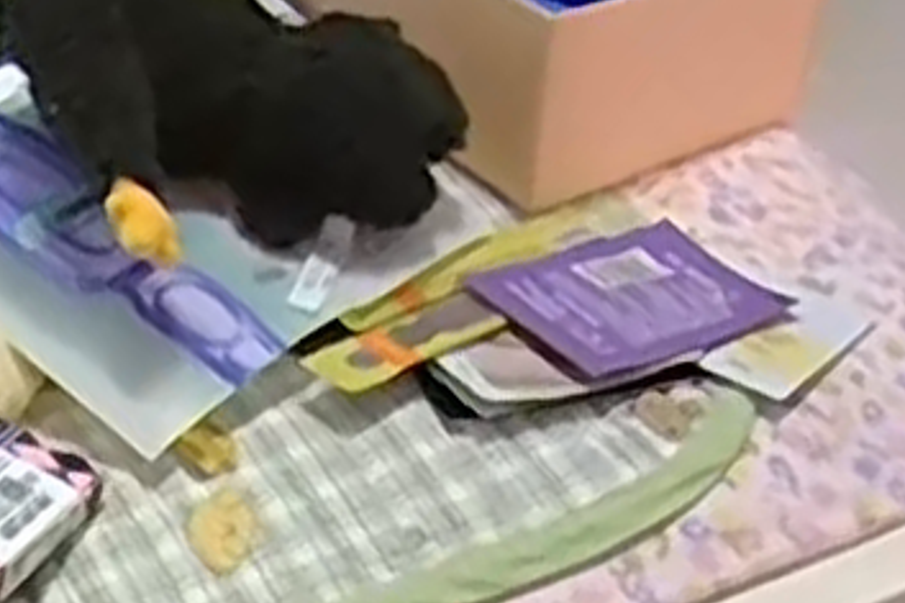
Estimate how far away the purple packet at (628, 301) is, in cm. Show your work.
Opposite edges: (466, 280), (790, 303)
True size ≈ 10.7 cm
Apparent size = √((790 − 466)² + (303 − 280)²) = 325 px
Focal length ≈ 1670 px
Depth = focal length × true size ÷ apparent size = 1670 × 10.7 ÷ 325 = 55.0 cm
